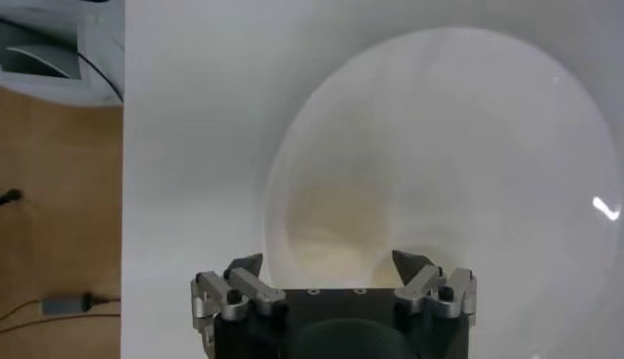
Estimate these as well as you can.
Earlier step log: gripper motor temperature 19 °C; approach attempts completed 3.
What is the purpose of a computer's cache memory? Cache memory stores frequently used data close to the processor so that it can be accessed more quickly.
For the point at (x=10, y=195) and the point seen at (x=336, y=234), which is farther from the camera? The farther one is the point at (x=10, y=195).
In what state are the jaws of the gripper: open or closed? Open
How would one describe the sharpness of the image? Somewhat soft and blurry
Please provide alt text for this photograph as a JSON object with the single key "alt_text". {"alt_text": "View from above a robotic gripper facing a large, round, whitish object on a white surface, with a brown floor and cables at the left."}
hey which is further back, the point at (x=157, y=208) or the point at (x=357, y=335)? The point at (x=157, y=208) is the more distant one.
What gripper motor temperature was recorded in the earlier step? 19 °C
